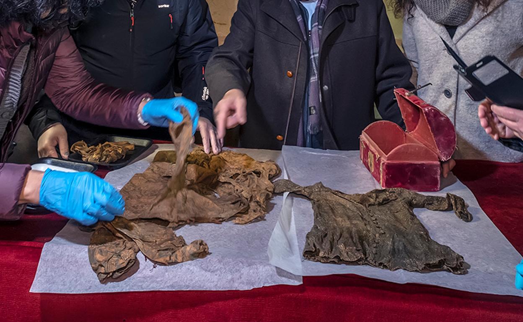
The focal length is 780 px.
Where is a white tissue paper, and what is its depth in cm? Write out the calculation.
Location: (198, 274)
Opposite edges: (38, 265), (267, 244)
Size in pixels = sqrt((267 - 38)^2 + (265 - 244)^2) = 230 px
Actual size ≈ 45.2 cm
Depth = focal length * actual size / size in pixels = 780 * 45.2 / 230 = 153.3 cm
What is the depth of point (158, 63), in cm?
235.0
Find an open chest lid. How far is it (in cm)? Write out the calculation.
Location: (427, 124)
Opposite edges: (395, 89), (453, 153)
Size in pixels = sqrt((453 - 395)^2 + (153 - 89)^2) = 86 px
Actual size ≈ 20.5 cm
Depth = focal length * actual size / size in pixels = 780 * 20.5 / 86 = 185.9 cm
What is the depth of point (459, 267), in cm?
153.9
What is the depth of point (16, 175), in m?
1.577
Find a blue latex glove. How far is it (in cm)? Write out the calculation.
Location: (79, 196)
Opposite edges: (40, 185), (123, 208)
Size in pixels = sqrt((123 - 40)^2 + (208 - 185)^2) = 86 px
Actual size ≈ 17.7 cm
Depth = focal length * actual size / size in pixels = 780 * 17.7 / 86 = 160.5 cm
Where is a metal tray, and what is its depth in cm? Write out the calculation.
Location: (121, 162)
Opposite edges: (69, 157), (151, 144)
Size in pixels = sqrt((151 - 69)^2 + (157 - 144)^2) = 83 px
Actual size ≈ 22.0 cm
Depth = focal length * actual size / size in pixels = 780 * 22.0 / 83 = 206.7 cm
